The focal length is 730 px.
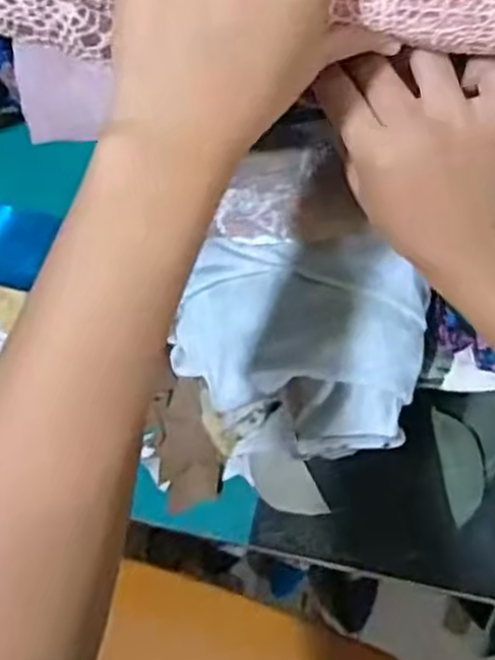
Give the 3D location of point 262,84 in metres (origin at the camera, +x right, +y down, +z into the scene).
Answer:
(0.005, -0.084, 0.239)

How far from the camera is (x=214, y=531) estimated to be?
0.772 metres

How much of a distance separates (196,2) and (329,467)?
0.596m

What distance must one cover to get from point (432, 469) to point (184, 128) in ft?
1.893

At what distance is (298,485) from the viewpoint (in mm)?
778

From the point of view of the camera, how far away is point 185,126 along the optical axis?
0.785 feet

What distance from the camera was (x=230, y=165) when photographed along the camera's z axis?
24.8 centimetres

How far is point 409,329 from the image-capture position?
49.2cm

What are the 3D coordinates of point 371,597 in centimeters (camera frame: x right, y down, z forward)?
(20.9, 42.9, 130.0)

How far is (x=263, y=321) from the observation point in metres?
0.484

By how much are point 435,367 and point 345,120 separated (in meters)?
0.269

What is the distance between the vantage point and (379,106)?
315mm

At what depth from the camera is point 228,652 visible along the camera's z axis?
79.0 cm

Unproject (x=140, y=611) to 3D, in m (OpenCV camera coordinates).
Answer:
(-0.100, 0.263, 0.776)

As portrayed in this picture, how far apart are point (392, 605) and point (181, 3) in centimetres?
121.9

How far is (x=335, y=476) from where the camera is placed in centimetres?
76.6

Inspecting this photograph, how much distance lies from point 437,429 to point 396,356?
0.285 meters
